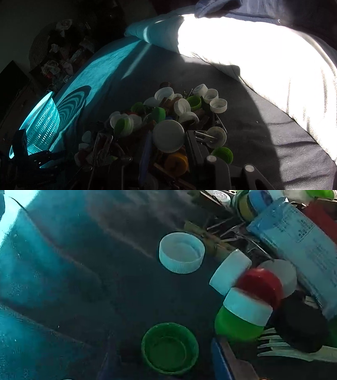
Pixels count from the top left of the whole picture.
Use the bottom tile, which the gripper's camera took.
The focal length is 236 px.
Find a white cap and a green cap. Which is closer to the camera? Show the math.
White cap: at (182, 252), depth ≈ 16.3 cm
Green cap: at (170, 348), depth ≈ 12.2 cm
Comparison: 12.2 < 16.3
Closer to the camera: green cap
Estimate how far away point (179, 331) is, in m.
0.12
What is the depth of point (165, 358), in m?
0.12
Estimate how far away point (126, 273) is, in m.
0.15
